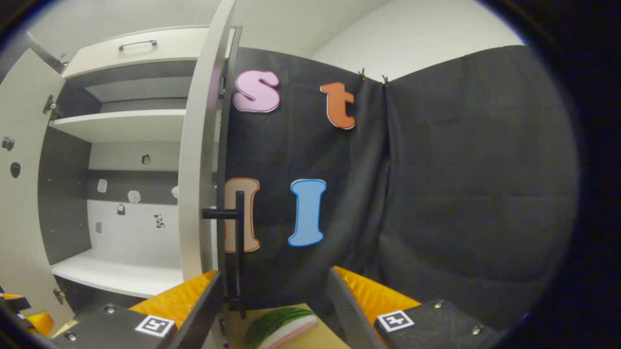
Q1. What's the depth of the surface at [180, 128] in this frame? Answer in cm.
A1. 42.1

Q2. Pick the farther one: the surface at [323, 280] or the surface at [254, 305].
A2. surface at [323, 280]

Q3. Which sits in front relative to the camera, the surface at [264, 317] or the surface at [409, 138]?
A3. surface at [264, 317]

